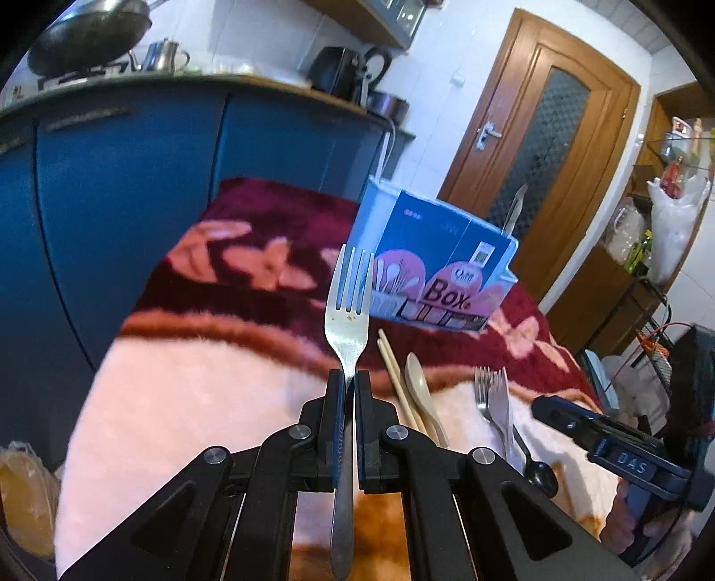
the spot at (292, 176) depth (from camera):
29 inches
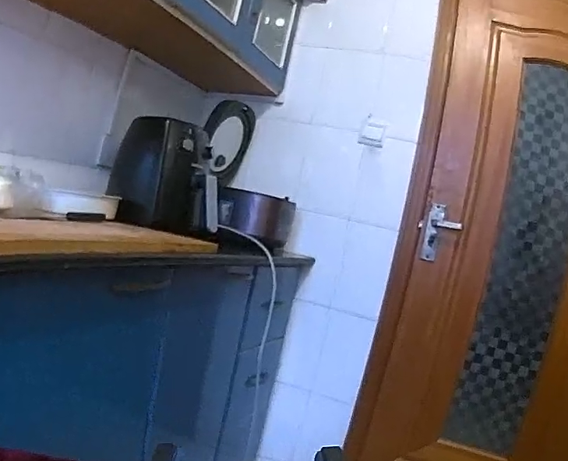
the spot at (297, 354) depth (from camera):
63 inches
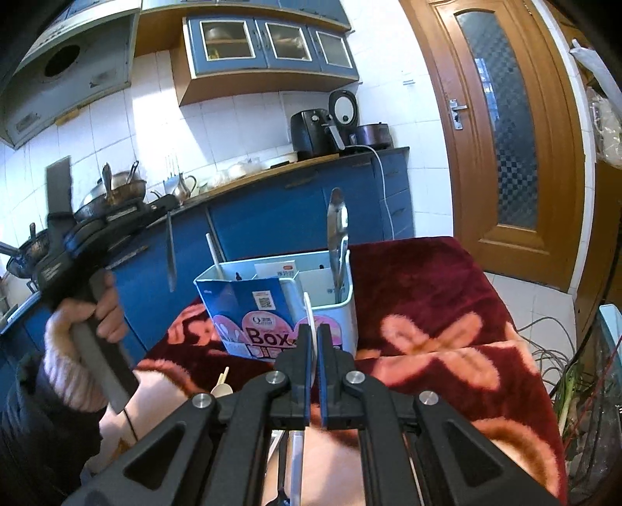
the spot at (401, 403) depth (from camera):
3 inches
